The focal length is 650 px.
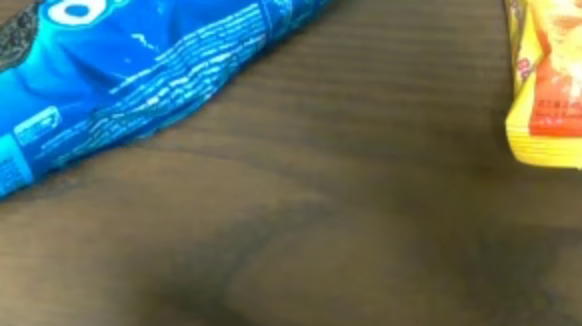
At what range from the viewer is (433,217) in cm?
21.8

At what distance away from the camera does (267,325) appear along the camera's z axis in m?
0.196

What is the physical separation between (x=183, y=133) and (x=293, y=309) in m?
0.068

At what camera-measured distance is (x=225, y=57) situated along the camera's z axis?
0.209m

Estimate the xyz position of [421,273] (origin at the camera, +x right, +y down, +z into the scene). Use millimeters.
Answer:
(38, 34, 210)

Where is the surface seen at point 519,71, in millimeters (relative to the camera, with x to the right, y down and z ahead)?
(70, -29, 225)

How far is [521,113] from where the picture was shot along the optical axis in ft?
0.715

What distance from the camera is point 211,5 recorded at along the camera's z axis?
198 millimetres

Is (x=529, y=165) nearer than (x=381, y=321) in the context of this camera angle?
No

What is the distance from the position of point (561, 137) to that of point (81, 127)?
14.6 cm

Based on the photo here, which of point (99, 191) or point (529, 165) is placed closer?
point (99, 191)

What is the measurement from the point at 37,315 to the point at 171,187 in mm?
59

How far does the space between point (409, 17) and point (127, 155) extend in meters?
0.114

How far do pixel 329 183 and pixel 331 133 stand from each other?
0.018 m

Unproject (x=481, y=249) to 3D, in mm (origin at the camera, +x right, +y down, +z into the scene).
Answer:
(57, 27, 216)

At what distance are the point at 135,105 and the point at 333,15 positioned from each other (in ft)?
0.287

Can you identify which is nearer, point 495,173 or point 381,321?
point 381,321

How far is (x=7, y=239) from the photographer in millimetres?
194

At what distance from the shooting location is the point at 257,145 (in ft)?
0.723

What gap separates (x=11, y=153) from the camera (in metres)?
0.174

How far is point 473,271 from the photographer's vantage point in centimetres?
21.2
